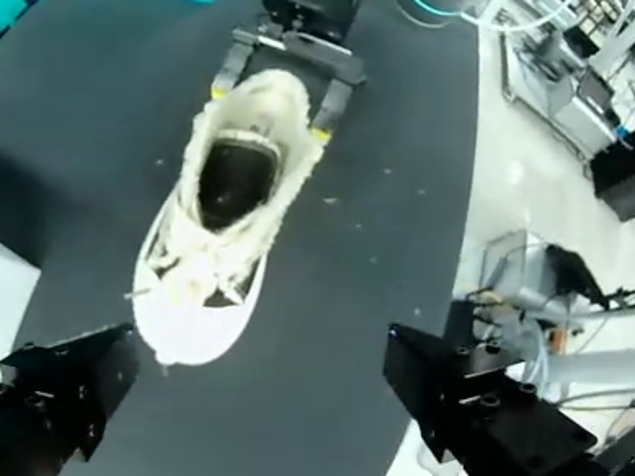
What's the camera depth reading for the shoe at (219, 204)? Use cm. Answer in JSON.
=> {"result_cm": 23.3}
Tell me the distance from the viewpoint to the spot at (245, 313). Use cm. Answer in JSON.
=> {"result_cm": 25.7}
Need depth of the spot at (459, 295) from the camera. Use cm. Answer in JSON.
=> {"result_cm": 105.6}
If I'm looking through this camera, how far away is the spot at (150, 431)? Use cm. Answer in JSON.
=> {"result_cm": 23.3}
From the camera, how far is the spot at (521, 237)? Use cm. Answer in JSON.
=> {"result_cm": 96.1}
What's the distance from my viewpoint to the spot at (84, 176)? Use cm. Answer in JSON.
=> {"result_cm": 26.5}
